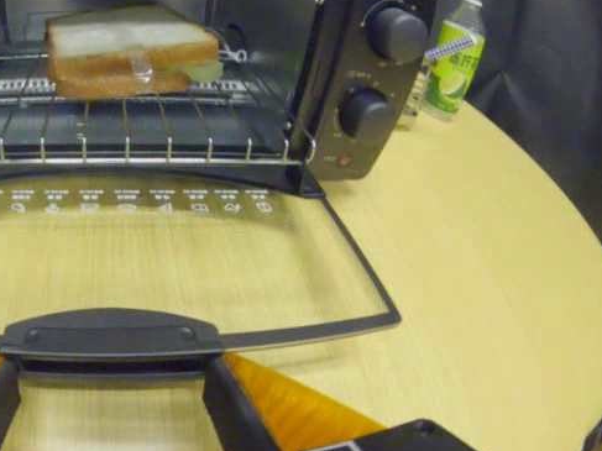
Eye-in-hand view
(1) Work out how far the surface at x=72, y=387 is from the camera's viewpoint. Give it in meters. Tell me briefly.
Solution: Depth: 0.136 m.
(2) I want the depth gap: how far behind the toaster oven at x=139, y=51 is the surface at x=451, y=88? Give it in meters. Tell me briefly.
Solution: 0.243 m farther.
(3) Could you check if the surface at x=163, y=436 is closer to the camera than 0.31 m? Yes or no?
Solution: Yes.
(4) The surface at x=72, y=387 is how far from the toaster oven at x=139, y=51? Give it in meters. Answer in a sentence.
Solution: My estimate is 0.200 m.
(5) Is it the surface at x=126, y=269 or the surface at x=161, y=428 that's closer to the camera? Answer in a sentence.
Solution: That would be the surface at x=161, y=428.
